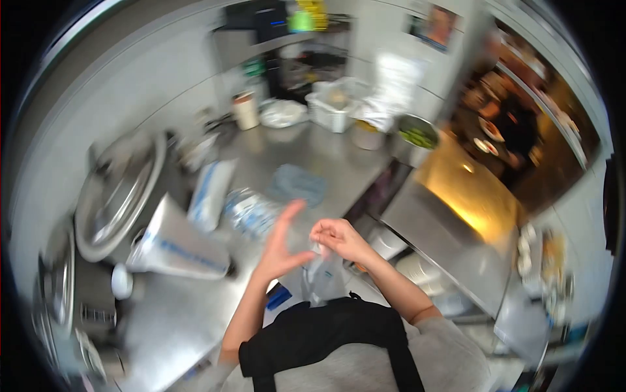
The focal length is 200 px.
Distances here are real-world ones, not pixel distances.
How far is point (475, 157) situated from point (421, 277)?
2.040 ft

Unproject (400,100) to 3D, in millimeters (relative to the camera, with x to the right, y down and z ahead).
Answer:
(306, -362, 587)

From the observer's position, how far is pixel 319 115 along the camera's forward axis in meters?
0.72

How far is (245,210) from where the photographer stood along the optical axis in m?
0.56

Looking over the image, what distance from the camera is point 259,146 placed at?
0.87 m

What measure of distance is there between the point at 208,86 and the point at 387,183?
895mm

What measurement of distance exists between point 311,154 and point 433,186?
1.663ft

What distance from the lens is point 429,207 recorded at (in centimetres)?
67.3

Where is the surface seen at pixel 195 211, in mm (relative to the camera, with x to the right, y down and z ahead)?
(-324, 22, 485)

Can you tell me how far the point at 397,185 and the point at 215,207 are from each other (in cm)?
83.6

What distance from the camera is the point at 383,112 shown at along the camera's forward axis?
581 millimetres

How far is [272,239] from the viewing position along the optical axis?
0.33 m

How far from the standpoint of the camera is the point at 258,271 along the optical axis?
1.069ft

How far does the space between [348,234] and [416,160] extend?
50.6 centimetres

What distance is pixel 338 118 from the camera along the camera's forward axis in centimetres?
69.2

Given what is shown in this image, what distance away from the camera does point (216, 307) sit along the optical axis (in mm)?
467

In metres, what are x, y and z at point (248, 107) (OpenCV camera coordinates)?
(-0.258, -0.381, 0.705)
